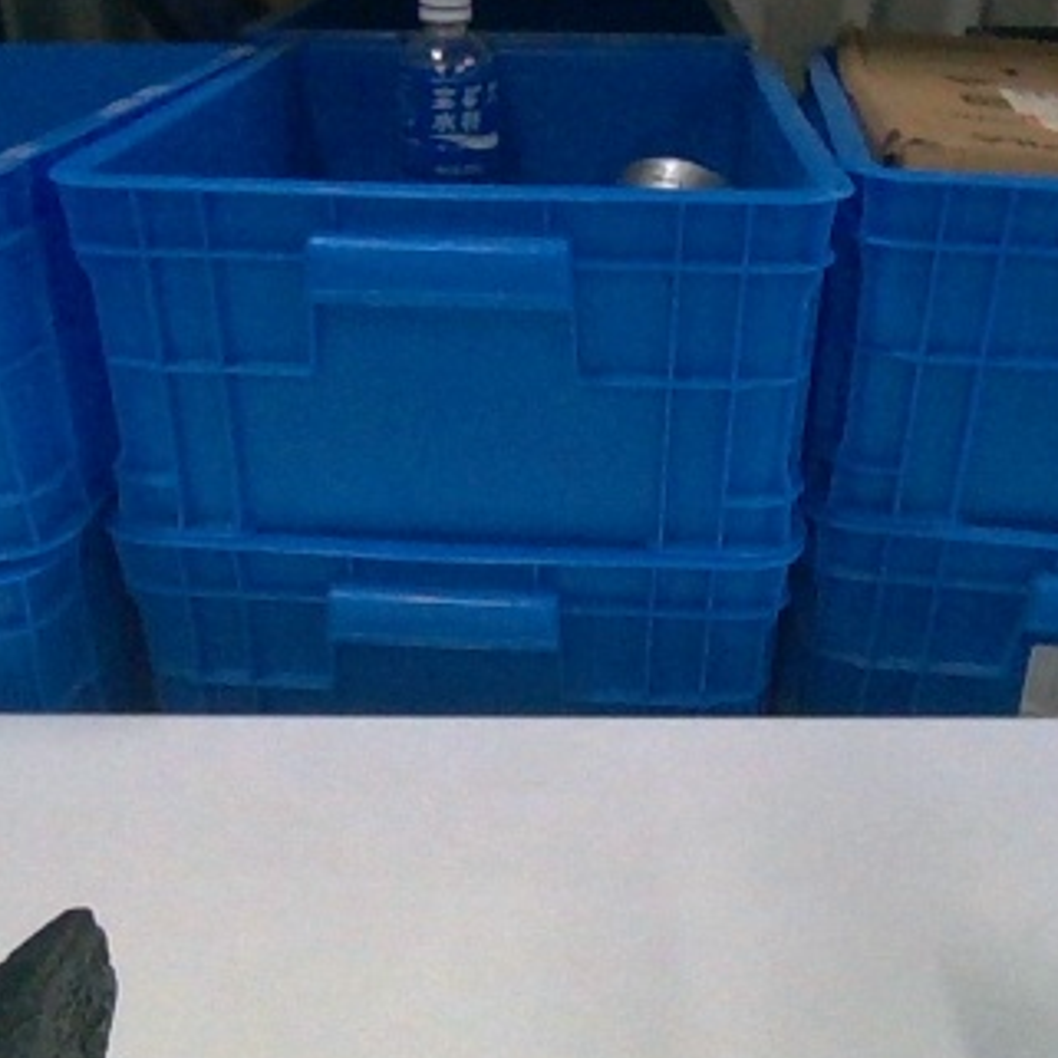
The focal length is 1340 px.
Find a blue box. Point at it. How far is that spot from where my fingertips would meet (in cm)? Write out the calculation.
Where the fingertips would meet: pixel (663, 927), depth ≈ 10.0 cm
Blue box: pixel (555, 354), depth ≈ 54.4 cm
Forward = object depth − fingertip depth = 54.4 − 10.0 = 44.4 cm
Right of the fingertips ≈ -0.6 cm
Down from the fingertips ≈ -13.4 cm
Distance = √(forward² + right² + down²) = √(44.4² + (-0.6)² + (-13.4)²) = 46.4 cm
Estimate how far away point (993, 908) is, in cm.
47.3
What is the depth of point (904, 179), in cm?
54.1
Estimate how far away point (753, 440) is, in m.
0.57
